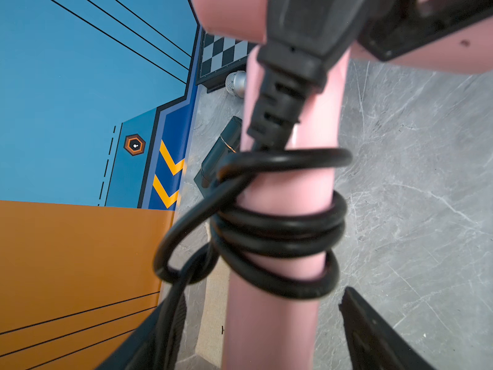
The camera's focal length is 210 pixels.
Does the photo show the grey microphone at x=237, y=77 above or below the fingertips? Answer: above
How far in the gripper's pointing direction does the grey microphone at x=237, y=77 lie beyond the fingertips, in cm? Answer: 38.2 centimetres
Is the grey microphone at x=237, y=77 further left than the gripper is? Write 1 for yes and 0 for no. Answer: 1
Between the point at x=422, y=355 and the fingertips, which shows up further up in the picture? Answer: the fingertips
